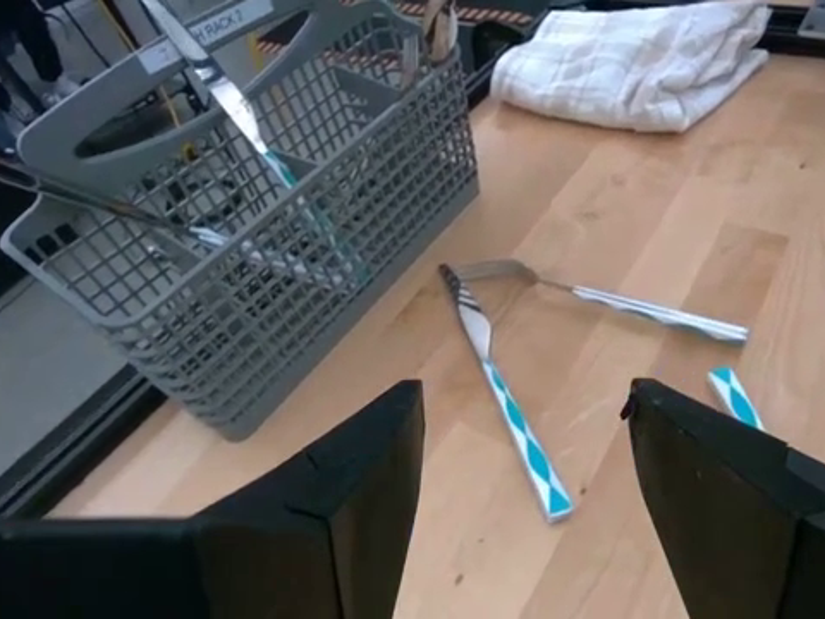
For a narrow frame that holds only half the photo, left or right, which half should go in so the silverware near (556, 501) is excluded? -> left
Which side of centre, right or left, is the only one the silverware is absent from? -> left
